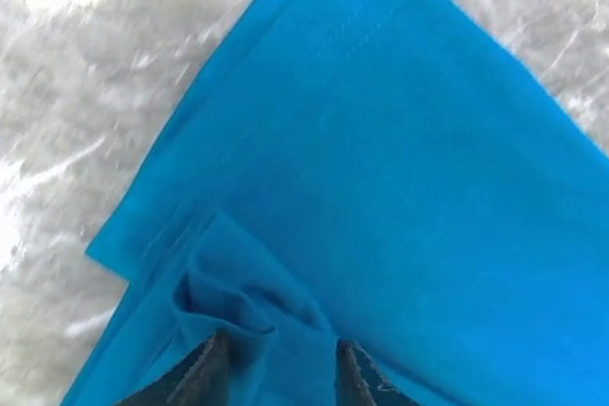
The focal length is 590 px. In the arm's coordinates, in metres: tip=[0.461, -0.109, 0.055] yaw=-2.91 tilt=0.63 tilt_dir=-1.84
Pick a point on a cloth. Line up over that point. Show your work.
Cloth: pixel (364, 178)
Where the gripper would land: (253, 308)
Gap right in the image ≈ 0.037 m
Gap up in the image ≈ 0.035 m
Image right, in the arm's axes = (cos(yaw), sin(yaw)) = (cos(-2.91), sin(-2.91)) = (-0.973, -0.230)
Image up, in the arm's axes = (-sin(yaw), cos(yaw)) = (0.230, -0.973)
Move = gap right × image right + gap up × image up = 0.037 × (-0.973, -0.230) + 0.035 × (0.230, -0.973) = (-0.028, -0.043) m
Target = tip + move = (0.461, -0.109) + (-0.028, -0.043) = (0.433, -0.152) m
Distance to move = √((-0.028)² + (-0.043)²) = 0.051 m
Lined up to begin with (within 0.02 m)? 0.051 ≥ 0.02, so no
